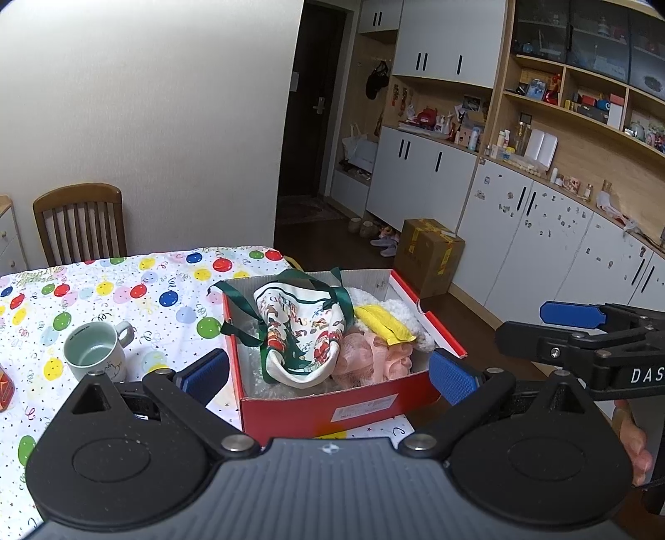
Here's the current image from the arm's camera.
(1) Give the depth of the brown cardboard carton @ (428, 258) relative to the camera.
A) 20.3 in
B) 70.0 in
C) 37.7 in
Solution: B)
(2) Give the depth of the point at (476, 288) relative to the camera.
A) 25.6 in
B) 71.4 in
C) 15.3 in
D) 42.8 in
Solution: B)
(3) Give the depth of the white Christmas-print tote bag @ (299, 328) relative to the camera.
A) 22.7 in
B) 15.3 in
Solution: B)
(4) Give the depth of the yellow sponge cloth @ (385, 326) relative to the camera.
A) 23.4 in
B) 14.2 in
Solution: B)
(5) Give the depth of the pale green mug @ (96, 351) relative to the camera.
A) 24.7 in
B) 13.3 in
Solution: B)
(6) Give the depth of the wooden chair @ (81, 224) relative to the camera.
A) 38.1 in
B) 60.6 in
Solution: A)
